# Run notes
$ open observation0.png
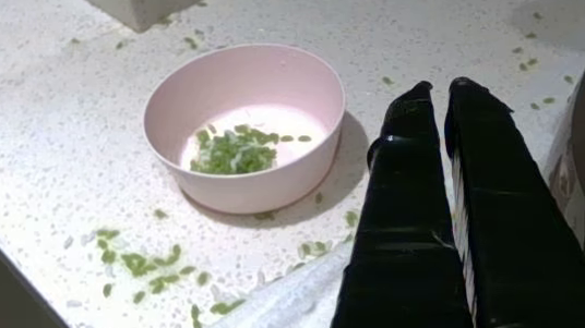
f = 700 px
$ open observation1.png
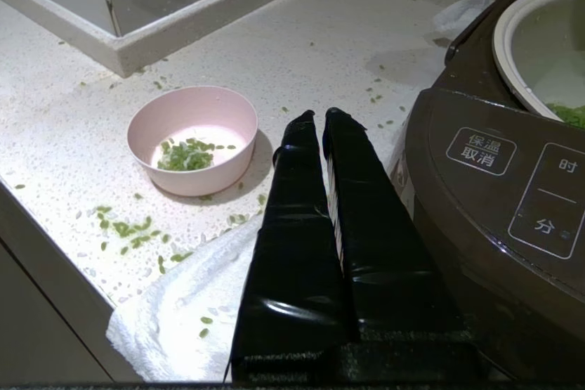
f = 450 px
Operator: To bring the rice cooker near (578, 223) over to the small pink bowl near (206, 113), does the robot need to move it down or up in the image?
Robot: up
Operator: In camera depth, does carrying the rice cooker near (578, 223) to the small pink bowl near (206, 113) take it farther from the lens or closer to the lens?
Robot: farther
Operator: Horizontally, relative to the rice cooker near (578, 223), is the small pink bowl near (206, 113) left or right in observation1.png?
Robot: left
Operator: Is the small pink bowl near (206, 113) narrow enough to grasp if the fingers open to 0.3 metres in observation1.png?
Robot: yes
